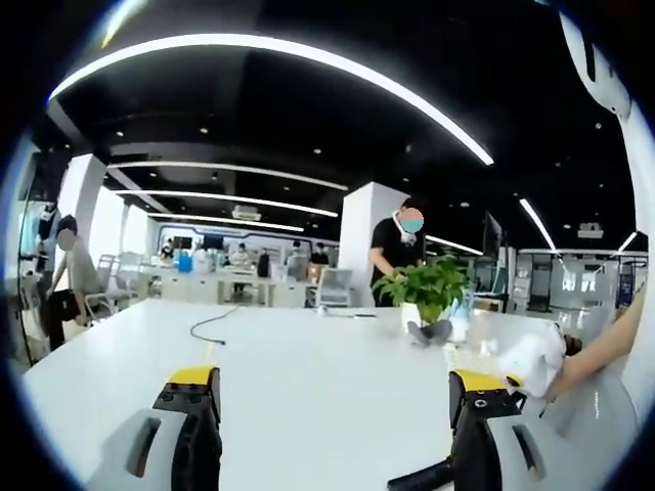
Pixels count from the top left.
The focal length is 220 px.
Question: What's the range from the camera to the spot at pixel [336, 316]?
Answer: 1097 mm

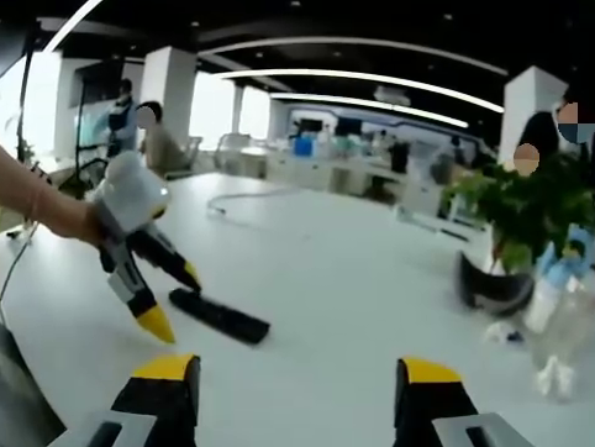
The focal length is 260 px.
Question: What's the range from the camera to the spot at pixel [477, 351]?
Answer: 280 mm

